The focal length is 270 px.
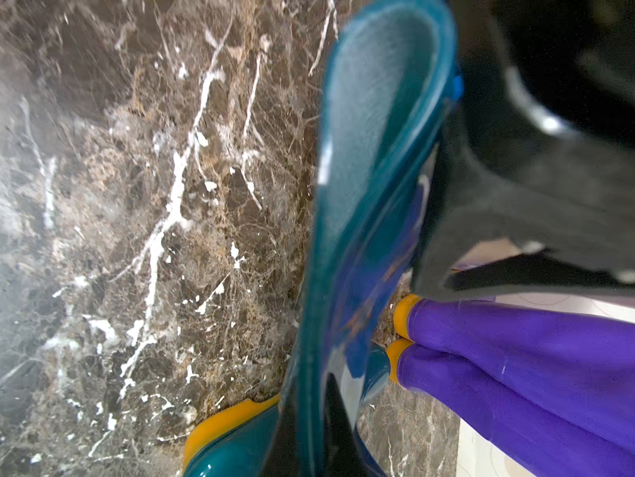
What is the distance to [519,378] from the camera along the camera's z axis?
0.264 meters

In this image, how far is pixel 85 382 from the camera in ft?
0.662

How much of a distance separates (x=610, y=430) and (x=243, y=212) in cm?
34.5

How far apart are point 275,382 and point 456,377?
21.2cm

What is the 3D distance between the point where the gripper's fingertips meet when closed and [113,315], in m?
0.198

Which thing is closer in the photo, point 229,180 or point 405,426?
point 229,180

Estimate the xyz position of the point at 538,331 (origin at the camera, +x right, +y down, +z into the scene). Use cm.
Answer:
(23.9, 9.4, 29.5)

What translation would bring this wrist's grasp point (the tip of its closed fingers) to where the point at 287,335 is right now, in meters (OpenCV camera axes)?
(-0.033, 0.052, 0.207)

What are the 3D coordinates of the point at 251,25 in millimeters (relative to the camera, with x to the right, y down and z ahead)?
(-66, -197, 262)

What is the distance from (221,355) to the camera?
260mm

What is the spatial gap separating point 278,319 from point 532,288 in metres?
0.251

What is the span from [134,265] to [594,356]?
0.419m

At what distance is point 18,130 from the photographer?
175 mm

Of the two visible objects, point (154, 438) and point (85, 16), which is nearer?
point (85, 16)

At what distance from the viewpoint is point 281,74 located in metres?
0.283

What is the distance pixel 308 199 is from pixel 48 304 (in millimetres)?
236

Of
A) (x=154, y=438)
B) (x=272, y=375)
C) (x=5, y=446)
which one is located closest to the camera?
(x=5, y=446)

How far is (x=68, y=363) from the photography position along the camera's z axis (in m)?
0.196

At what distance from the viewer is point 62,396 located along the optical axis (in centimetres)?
19.5

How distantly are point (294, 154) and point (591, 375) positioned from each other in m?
0.337

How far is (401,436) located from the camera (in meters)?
0.434

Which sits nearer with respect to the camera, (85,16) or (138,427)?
(85,16)

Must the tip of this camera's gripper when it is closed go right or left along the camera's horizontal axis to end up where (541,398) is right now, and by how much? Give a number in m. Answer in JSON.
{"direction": "right", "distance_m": 0.204}

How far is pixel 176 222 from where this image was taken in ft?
0.761

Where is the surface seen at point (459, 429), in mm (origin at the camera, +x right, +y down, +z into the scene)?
(287, 359, 547)

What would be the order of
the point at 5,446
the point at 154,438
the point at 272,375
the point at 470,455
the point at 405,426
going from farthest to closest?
the point at 470,455
the point at 405,426
the point at 272,375
the point at 154,438
the point at 5,446

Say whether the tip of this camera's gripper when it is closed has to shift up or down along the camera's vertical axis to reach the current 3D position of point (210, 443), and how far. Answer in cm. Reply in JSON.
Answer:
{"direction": "down", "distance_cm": 11.3}
